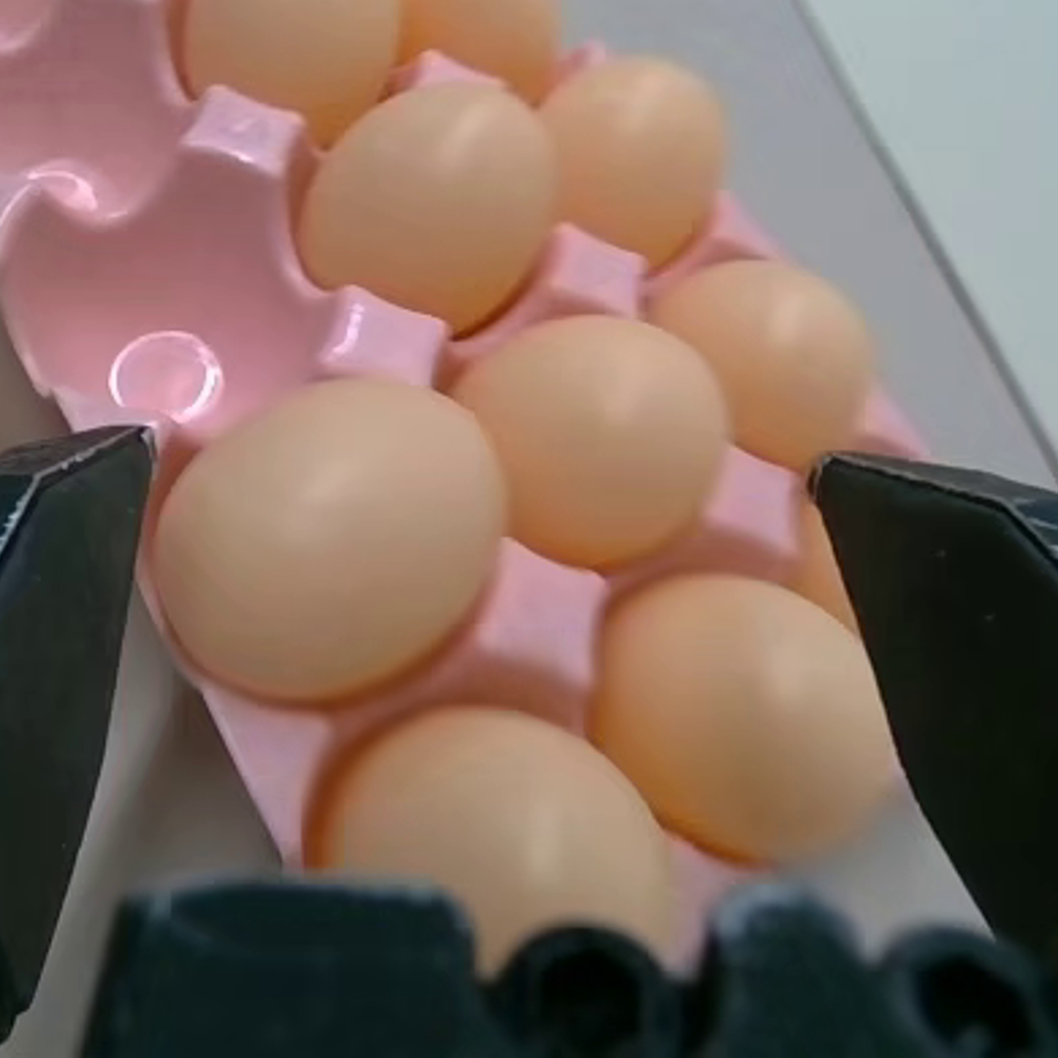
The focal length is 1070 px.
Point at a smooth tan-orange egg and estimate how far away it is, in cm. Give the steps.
Position in the image: (603, 413)
Endpoints: (555, 320), (652, 550)
Size in pixels = √((652 - 555)² + (550 - 320)²) = 250 px
Actual size ≈ 3.9 cm
Distance from the camera = focal length × actual size / size in pixels = 1070 × 3.9 / 250 = 16.7 cm
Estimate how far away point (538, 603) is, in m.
0.15
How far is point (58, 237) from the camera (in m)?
0.16
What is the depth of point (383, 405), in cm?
14.0
